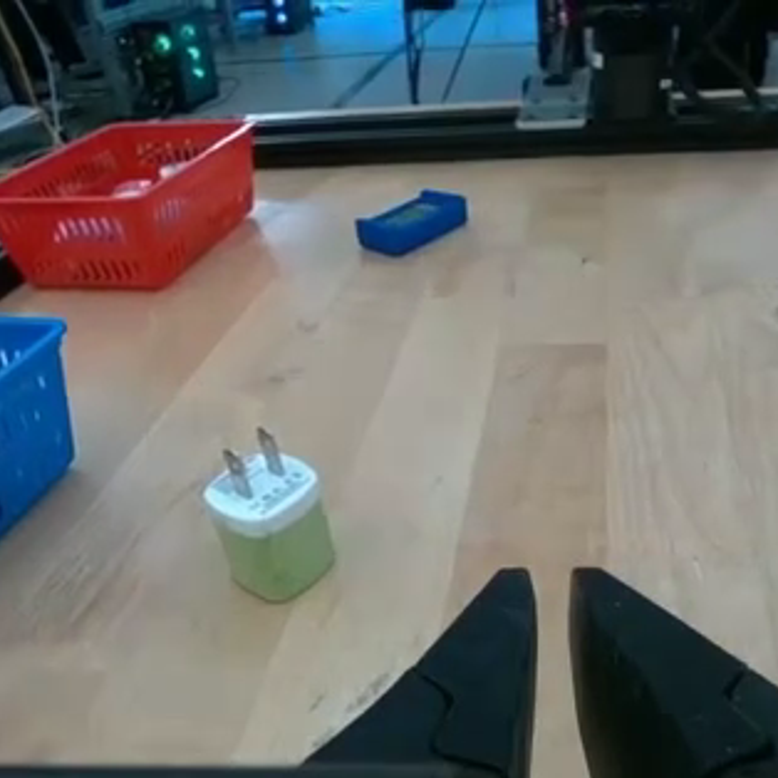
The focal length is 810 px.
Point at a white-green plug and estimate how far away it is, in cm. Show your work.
Location: (268, 521)
Endpoints: (248, 454), (299, 594)
Apparent size = √((299 − 248)² + (594 − 454)²) = 149 px
Actual size ≈ 4.6 cm
Distance = focal length × actual size ÷ apparent size = 810 × 4.6 ÷ 149 = 25.0 cm
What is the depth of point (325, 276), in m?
0.448
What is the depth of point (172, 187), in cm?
44.0
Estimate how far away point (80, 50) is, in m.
3.886
